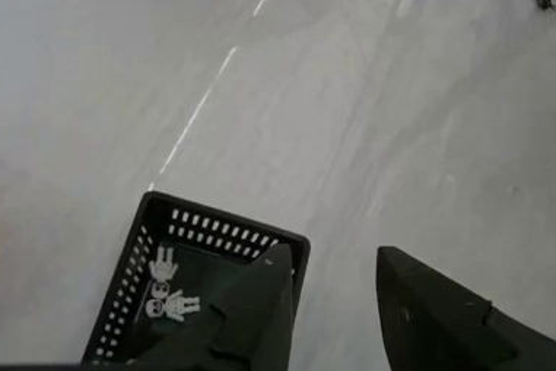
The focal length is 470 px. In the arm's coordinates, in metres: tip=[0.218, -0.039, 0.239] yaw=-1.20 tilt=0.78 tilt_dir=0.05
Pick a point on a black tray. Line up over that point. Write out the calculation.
Black tray: pixel (216, 238)
Spot straight below the gripper: (203, 337)
Offset right in the image ≈ 0.001 m
Offset up in the image ≈ 0.064 m
Image right, in the arm's axes = (cos(yaw), sin(yaw)) = (cos(-1.20), sin(-1.20)) = (0.362, -0.932)
Image up, in the arm's axes = (-sin(yaw), cos(yaw)) = (0.932, 0.362)
Move = offset right * image right + offset up * image up = 0.001 * (0.362, -0.932) + 0.064 * (0.932, 0.362) = (0.060, 0.022) m
Target = tip + move = (0.218, -0.039) + (0.060, 0.022) = (0.278, -0.017) m
Distance to move = sqrt(0.060^2 + 0.022^2) = 0.064 m
Lined up before the move (within 0.02 m)? 0.064 >= 0.02, so no
